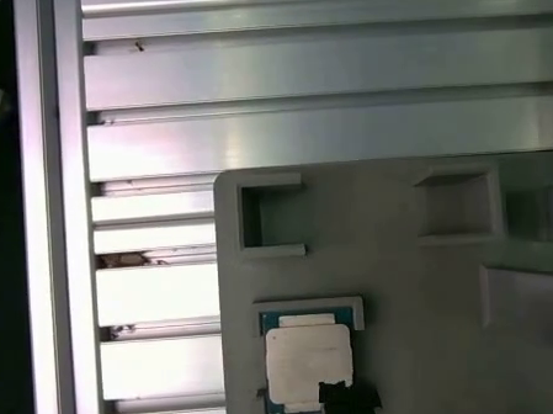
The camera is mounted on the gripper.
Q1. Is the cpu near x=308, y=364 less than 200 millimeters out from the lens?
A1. no

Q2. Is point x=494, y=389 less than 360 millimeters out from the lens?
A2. yes

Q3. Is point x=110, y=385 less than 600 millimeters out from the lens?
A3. yes

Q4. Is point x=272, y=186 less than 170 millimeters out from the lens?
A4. no

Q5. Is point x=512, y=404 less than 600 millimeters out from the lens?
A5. yes

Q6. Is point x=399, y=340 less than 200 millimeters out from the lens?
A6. no

